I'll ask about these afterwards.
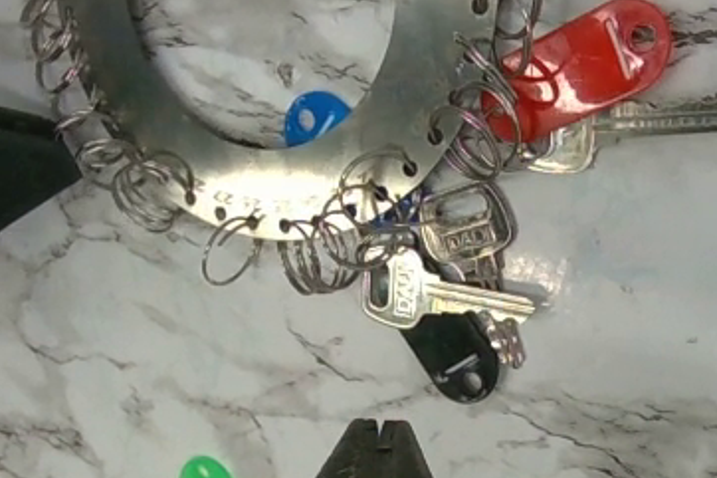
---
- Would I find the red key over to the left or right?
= right
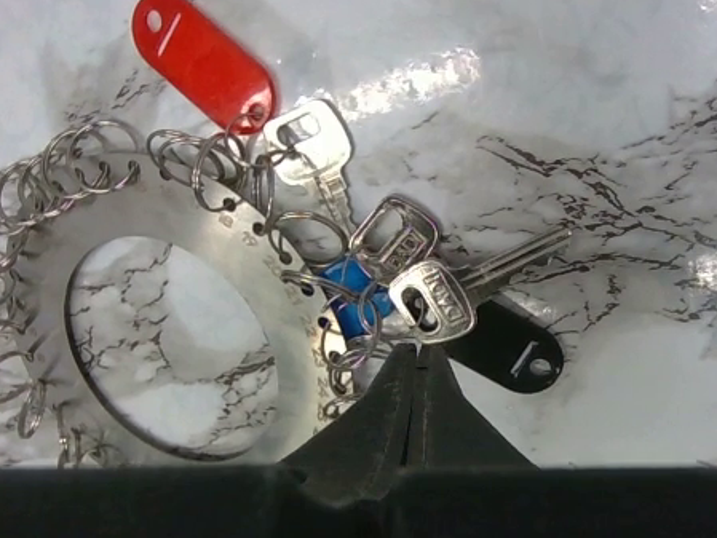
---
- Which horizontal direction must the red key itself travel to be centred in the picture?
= right
